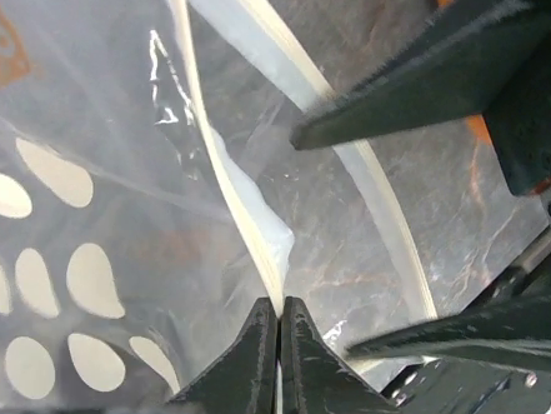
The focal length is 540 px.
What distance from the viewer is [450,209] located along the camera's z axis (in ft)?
1.409

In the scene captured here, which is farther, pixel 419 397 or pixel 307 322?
pixel 419 397

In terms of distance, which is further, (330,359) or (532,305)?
(532,305)

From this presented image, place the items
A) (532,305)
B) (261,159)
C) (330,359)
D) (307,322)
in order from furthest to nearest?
(261,159) → (532,305) → (307,322) → (330,359)

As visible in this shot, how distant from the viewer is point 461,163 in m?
0.436

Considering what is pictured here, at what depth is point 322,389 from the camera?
0.270ft

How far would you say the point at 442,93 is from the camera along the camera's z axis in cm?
19.0

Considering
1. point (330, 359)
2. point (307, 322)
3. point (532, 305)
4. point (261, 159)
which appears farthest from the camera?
point (261, 159)

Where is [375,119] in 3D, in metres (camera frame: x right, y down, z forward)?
(0.036, -0.031, 0.195)

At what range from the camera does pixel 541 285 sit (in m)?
0.444

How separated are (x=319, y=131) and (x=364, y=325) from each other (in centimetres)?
24.0

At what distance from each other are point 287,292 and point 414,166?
0.462 ft

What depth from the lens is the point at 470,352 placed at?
0.170 meters

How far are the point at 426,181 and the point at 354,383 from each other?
14.04 inches

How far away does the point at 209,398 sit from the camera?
80 mm

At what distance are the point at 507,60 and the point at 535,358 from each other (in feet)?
0.326

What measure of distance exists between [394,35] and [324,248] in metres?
0.175

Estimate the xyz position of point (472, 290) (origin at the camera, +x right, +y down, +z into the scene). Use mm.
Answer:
(160, 68, 431)

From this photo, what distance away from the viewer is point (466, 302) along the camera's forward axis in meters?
0.428

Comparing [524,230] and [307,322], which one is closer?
[307,322]

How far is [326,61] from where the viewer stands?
40.3 cm

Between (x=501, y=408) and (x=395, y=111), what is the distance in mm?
339

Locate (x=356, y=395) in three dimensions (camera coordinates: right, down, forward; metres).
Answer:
(0.012, 0.029, 0.080)
